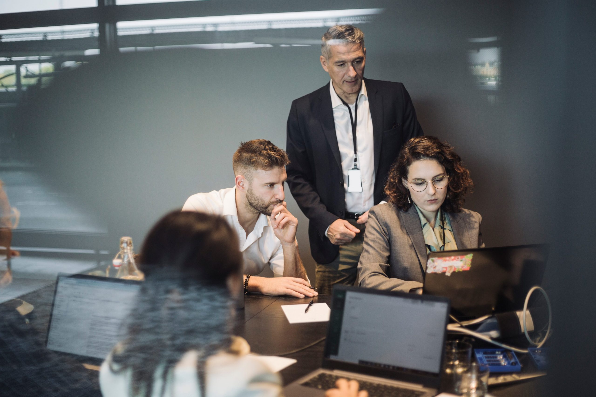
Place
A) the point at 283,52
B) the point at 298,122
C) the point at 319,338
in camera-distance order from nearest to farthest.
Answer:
1. the point at 319,338
2. the point at 283,52
3. the point at 298,122

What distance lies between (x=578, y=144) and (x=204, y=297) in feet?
1.74

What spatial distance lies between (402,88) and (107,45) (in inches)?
47.6

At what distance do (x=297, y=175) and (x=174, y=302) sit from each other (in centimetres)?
128

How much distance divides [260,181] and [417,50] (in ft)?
2.59

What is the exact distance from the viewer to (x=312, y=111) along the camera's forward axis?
1806 mm

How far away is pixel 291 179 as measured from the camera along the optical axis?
1898mm

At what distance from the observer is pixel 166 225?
646mm

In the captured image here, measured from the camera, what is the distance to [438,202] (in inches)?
59.9

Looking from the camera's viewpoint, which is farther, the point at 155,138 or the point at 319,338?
the point at 319,338

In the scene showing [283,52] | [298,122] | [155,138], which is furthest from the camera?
[298,122]

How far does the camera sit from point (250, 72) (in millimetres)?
1140

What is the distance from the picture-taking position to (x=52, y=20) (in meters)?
0.78

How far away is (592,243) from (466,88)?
2.25ft

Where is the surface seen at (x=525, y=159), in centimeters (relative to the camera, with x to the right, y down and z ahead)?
(34, -6, 62)

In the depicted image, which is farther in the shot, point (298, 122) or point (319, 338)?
point (298, 122)

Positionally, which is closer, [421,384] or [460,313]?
[421,384]

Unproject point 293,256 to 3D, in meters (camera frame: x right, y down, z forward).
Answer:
(-0.02, 0.23, 1.67)

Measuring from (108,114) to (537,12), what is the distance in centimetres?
76

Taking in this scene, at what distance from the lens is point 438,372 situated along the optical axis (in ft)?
2.53

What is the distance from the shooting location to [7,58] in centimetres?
80

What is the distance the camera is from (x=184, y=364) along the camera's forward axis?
657 mm

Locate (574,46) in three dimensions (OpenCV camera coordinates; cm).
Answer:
(30, -17, 46)
